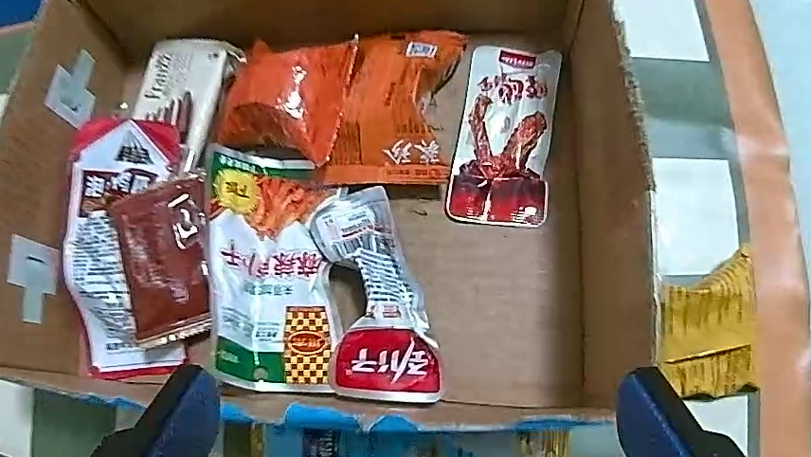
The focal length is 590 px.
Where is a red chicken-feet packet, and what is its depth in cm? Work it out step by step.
Pixel: (504, 150)
Endpoints: (458, 132), (550, 140)
Size in pixels = sqrt((550 - 458)^2 + (140 - 132)^2) = 92 px
Real size: about 5.5 cm
Distance from the camera = focal length * real size / size in pixels = 590 * 5.5 / 92 = 35.3 cm
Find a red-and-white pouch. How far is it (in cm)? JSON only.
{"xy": [101, 225], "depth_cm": 32.0}
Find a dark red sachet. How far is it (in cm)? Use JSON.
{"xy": [160, 268], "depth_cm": 30.8}
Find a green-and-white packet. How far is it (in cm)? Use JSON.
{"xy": [262, 273], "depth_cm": 33.3}
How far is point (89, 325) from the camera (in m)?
0.326
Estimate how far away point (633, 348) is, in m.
0.225
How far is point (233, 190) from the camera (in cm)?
33.8
